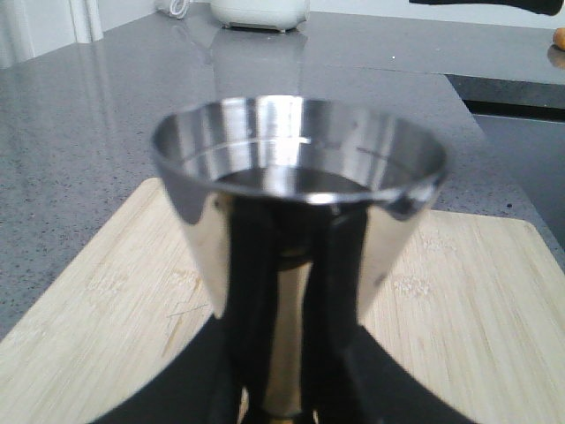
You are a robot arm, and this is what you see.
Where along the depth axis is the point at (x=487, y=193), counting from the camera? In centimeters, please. Approximately 37.2 cm.
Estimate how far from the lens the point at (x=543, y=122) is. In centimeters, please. Roughly 73.0 cm.
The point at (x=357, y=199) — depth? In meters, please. Somewhere near 0.058 m.
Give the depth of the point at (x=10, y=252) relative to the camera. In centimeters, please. It's roughly 27.2 cm from the lens.
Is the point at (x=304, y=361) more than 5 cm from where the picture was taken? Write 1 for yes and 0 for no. 1
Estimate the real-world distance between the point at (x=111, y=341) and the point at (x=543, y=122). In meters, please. I get 0.760 m.
